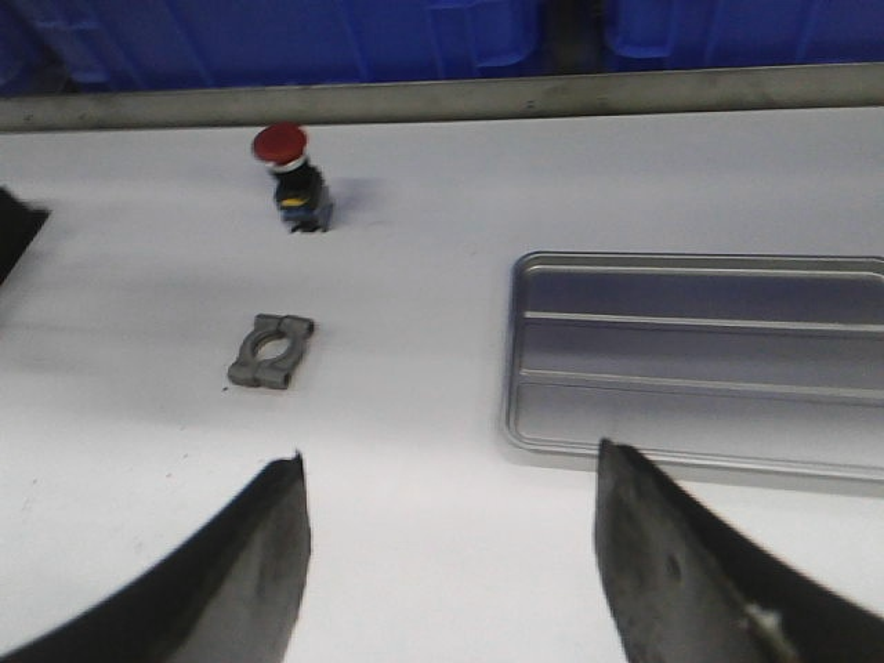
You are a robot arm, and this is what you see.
Compared with the spot now at the image centre, does the red button near column 281, row 144 slip out of the picture later or earlier when the camera turns right?
Earlier.
Suppose a check flags an error unless the red button near column 281, row 144 sits right of the gripper from the camera's view. Would the check pass?
No.
